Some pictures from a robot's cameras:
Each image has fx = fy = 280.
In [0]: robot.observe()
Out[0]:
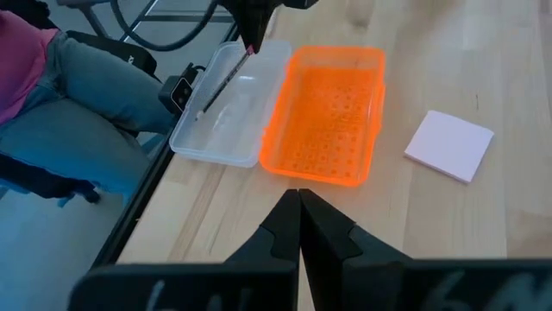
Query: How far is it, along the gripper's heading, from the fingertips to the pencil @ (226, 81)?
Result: 15.5 in
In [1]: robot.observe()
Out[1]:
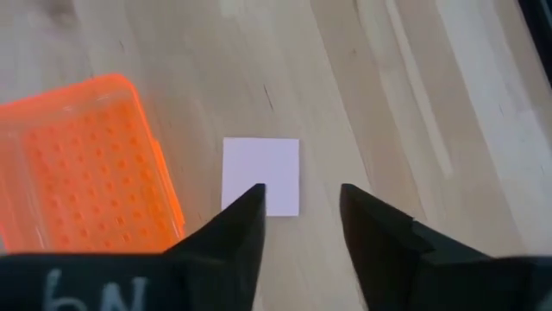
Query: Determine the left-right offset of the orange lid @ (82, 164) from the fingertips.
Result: 7.6 in to the left
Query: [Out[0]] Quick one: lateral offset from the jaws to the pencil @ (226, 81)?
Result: 3.7 in to the left
